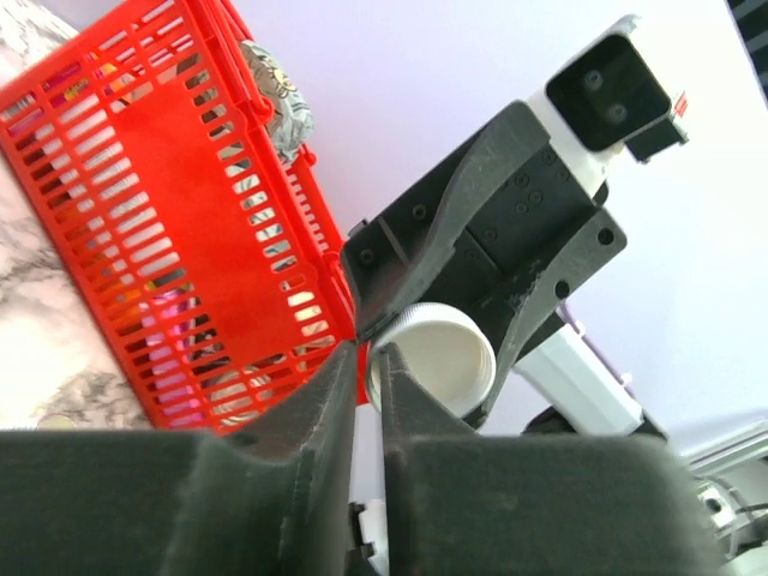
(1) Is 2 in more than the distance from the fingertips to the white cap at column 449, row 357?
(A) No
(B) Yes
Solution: B
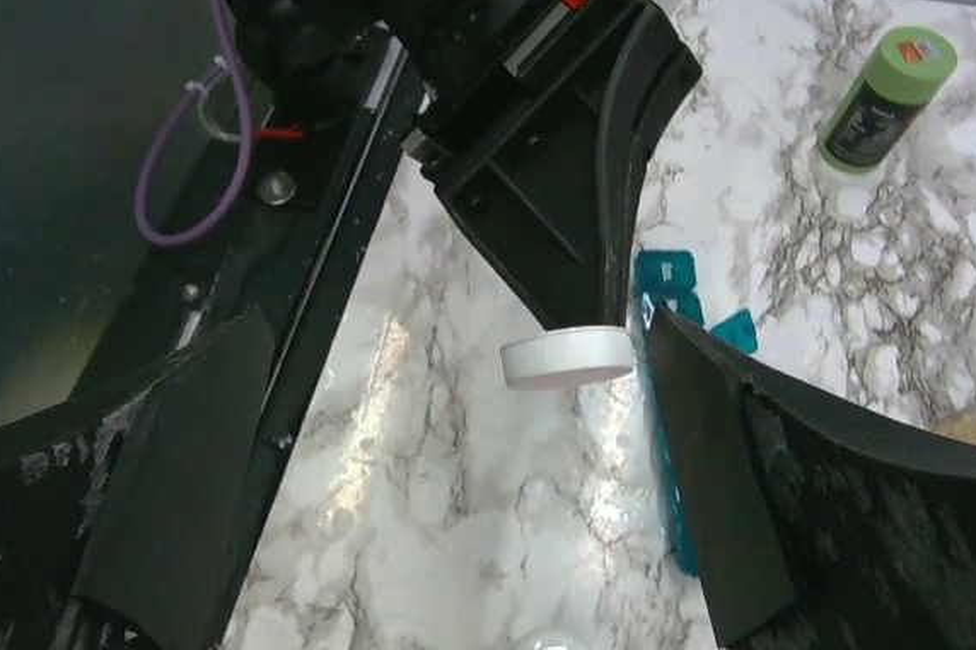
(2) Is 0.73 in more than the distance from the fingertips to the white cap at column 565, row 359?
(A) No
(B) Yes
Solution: A
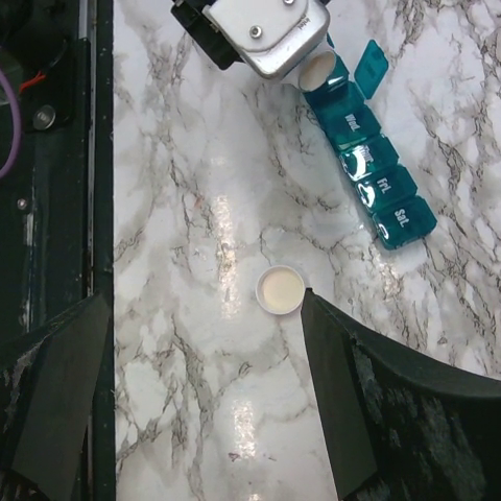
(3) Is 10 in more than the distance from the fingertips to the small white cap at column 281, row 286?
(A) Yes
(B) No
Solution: A
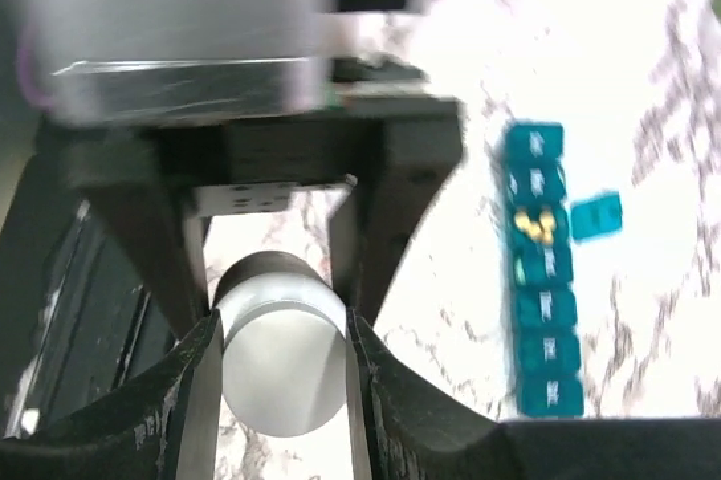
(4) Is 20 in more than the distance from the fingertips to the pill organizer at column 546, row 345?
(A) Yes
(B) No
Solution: A
